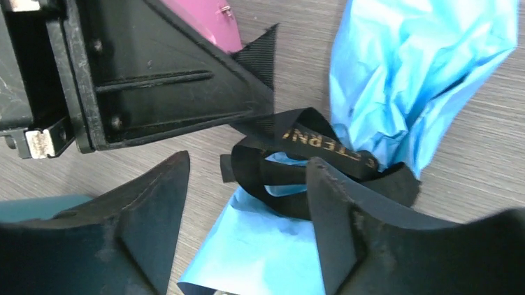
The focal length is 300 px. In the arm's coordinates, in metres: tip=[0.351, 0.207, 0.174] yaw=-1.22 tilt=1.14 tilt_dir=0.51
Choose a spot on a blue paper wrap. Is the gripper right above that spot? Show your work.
Blue paper wrap: pixel (426, 36)
Spot straight below the gripper: (285, 175)
Gap right in the image ≈ 0.104 m
Gap up in the image ≈ 0.091 m
Image right, in the arm's axes = (cos(yaw), sin(yaw)) = (cos(-1.22), sin(-1.22)) = (0.344, -0.939)
Image up, in the arm's axes = (-sin(yaw), cos(yaw)) = (0.939, 0.344)
Move = gap right × image right + gap up × image up = 0.104 × (0.344, -0.939) + 0.091 × (0.939, 0.344) = (0.121, -0.066) m
Goal = tip + move = (0.351, 0.207) + (0.121, -0.066) = (0.472, 0.141) m
Length of the move = √(0.121² + (-0.066)²) = 0.138 m
Lined up (within 0.02 m)? 0.138 ≥ 0.02, so no
